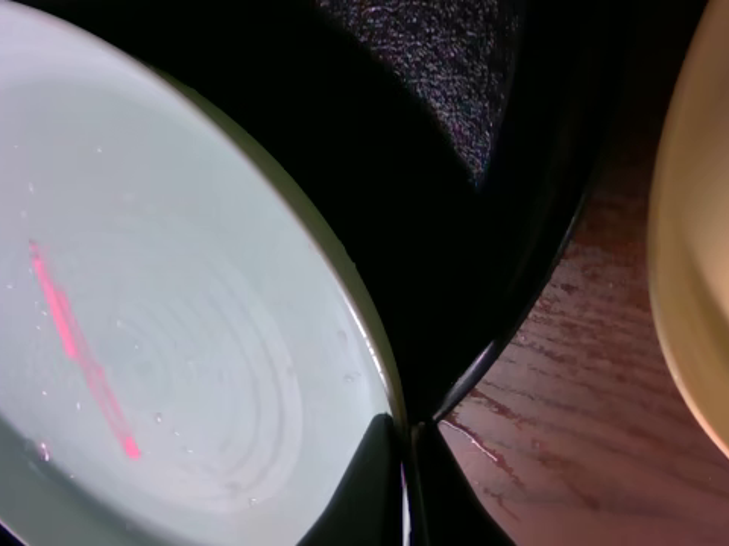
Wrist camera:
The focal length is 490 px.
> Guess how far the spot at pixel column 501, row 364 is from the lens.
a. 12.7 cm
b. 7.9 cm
a.
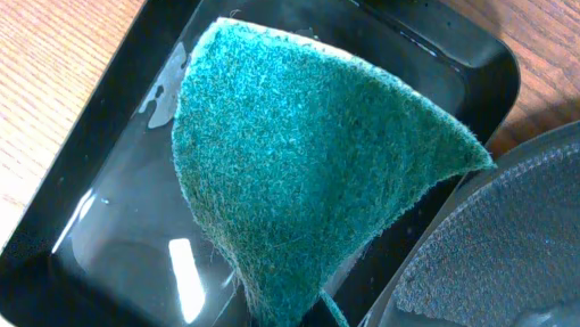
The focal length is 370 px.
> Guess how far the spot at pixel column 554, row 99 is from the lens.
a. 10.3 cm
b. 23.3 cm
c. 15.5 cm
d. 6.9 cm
b.
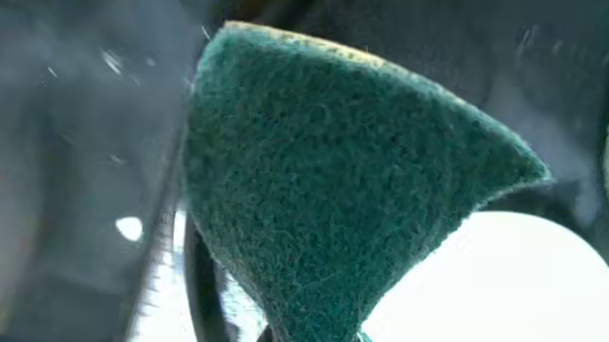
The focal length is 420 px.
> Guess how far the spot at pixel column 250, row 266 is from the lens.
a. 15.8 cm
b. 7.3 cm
b.
